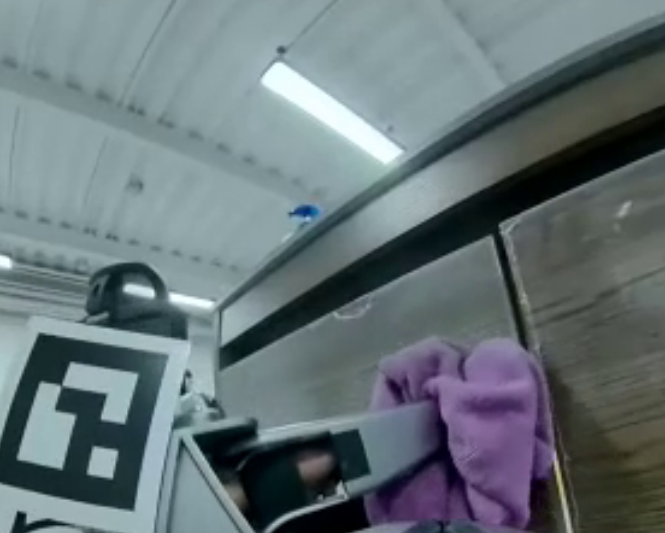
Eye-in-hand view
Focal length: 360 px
How far away does the surface at <379, 54> sit from the point where this was shot in m?
Answer: 2.37
Tell me if the surface at <377, 191> is beyond 0.2 meters from the camera. Write 1 for yes and 0 for no.
Answer: 1
The surface at <340, 10> — depth in m?
Answer: 2.11
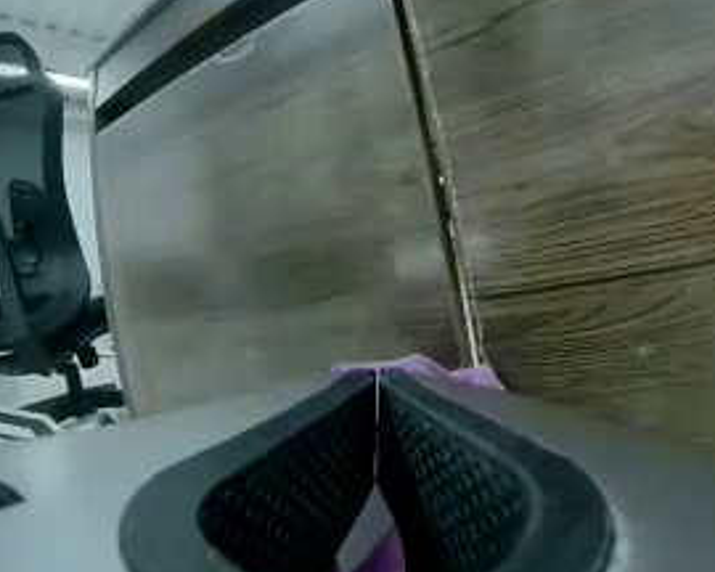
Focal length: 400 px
How far away does the surface at <713, 409> sit from the point where this was shot in m?
Answer: 0.15
Tell me if the surface at <599, 218> is beyond 0.07 meters from the camera. Write 1 for yes and 0 for no.
Answer: 1
The surface at <43, 27> — depth in m?
Answer: 2.74
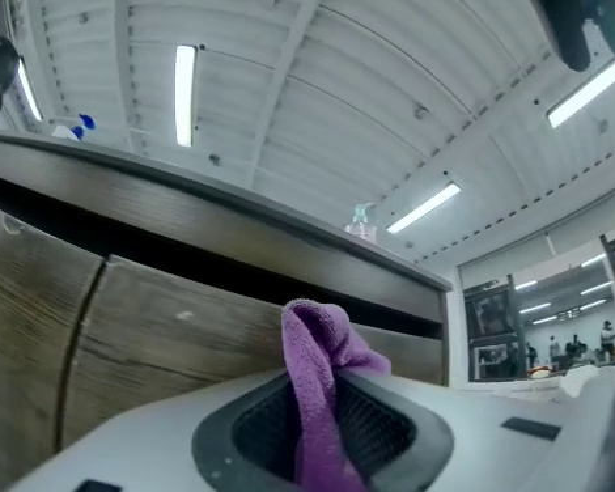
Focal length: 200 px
How far away does the surface at <461, 338> sit from the point where this was shot in m?
Answer: 2.66
Tell me if the surface at <491, 253> is beyond 2 meters from the camera. Write 1 for yes and 0 for no.
Answer: 1
The surface at <310, 186> — depth in m?
Answer: 2.93
